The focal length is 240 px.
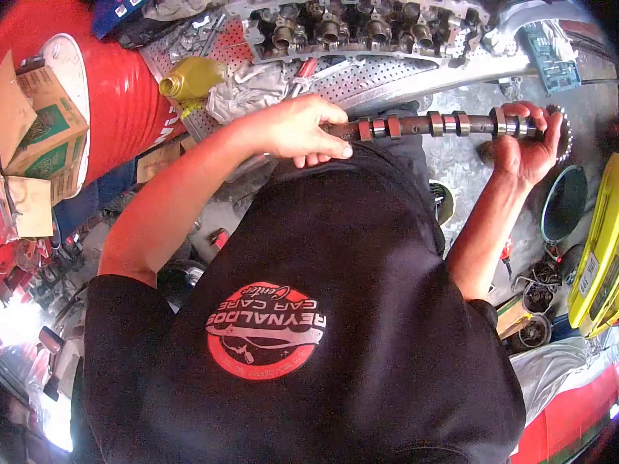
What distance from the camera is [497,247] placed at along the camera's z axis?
0.829ft

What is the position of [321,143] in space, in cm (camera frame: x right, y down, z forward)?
(1.3, -9.3, 23.8)

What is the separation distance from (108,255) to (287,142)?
0.781ft

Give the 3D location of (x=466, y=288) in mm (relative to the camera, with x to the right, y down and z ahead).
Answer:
(233, 80, 288)

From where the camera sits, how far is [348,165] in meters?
0.298

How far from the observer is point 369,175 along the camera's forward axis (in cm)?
28.6

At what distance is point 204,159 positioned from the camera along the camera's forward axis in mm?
213

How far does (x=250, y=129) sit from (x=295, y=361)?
20.5 cm

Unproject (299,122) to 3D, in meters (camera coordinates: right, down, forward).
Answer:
(-0.009, -0.112, 0.224)

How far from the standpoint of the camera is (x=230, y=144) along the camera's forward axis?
0.214m

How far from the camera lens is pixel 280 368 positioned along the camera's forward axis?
121mm

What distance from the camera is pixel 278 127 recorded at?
0.223 meters

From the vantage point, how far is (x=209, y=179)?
0.230m

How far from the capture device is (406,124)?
0.236 metres
